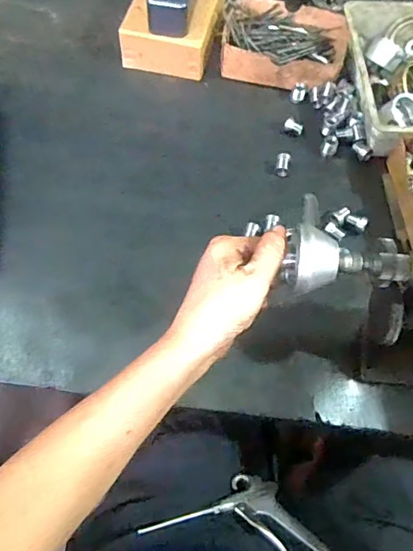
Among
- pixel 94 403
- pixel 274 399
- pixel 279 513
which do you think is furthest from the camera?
pixel 279 513

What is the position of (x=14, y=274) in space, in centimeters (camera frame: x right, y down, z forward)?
(-20.6, -0.1, 50.7)

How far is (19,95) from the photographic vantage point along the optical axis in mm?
640

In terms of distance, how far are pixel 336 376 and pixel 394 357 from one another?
0.216 feet

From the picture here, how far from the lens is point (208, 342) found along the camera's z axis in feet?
1.09

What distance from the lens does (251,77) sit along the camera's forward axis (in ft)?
2.20

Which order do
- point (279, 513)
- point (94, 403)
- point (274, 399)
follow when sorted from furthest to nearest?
1. point (279, 513)
2. point (274, 399)
3. point (94, 403)

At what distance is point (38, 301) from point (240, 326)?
0.26m

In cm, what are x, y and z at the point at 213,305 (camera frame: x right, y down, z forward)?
(0.5, 2.1, 33.1)

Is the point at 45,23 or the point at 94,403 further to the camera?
the point at 45,23

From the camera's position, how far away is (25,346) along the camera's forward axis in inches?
19.11

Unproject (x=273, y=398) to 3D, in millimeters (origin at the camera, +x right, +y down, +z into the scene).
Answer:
(67, 123, 481)

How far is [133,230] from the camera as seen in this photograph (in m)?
0.55

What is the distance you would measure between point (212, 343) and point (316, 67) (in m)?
0.48

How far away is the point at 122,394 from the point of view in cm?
33.2

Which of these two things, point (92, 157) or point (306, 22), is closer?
point (92, 157)

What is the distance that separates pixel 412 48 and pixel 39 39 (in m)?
0.56

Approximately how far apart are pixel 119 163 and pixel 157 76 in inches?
6.95

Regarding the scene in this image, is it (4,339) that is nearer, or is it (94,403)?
(94,403)

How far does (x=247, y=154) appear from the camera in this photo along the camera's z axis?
2.030 feet

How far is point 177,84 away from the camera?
0.68 metres

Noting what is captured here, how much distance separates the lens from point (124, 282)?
1.680ft

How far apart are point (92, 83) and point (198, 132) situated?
168 millimetres
